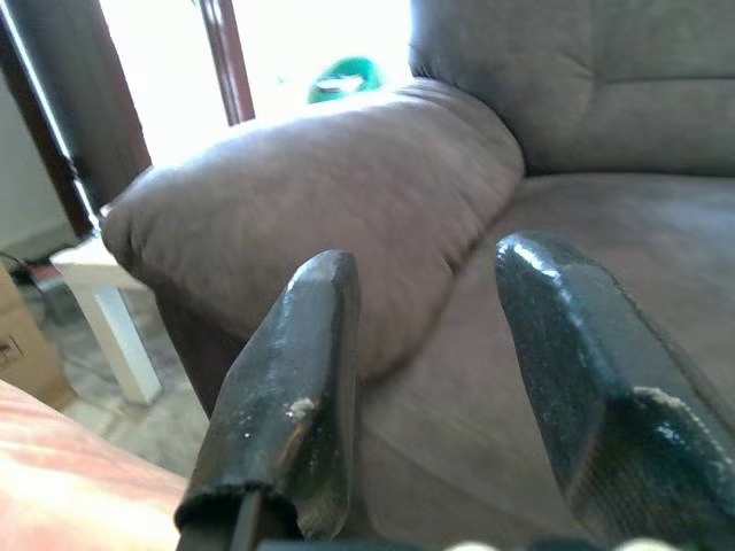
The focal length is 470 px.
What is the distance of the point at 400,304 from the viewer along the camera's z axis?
331 millimetres

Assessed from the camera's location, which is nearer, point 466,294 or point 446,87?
point 466,294

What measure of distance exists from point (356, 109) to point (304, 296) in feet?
1.510

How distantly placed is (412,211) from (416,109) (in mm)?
233

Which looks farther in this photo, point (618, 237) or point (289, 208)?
point (618, 237)

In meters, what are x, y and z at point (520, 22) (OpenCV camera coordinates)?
(0.223, -0.351, 0.659)

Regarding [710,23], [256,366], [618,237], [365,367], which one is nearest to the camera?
[256,366]

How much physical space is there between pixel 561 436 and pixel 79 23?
47.36 inches

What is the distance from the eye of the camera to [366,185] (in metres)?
0.368

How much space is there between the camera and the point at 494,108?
693mm

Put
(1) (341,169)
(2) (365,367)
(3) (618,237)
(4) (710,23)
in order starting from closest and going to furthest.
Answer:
(2) (365,367) → (1) (341,169) → (3) (618,237) → (4) (710,23)

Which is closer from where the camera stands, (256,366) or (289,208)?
(256,366)

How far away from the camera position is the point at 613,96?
2.068 feet

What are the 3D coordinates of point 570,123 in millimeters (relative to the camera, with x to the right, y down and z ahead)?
(292, -205, 655)

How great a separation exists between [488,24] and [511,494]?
24.90 inches

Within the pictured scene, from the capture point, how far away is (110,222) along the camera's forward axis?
359mm

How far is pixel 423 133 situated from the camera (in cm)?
49.8

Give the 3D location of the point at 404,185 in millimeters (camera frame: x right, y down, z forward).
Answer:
(34, -70, 396)

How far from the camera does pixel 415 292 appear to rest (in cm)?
34.6

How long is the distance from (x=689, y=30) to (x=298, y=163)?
0.567 meters

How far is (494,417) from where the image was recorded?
0.321m

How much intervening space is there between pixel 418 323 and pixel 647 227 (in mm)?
261

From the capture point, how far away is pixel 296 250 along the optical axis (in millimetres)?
308
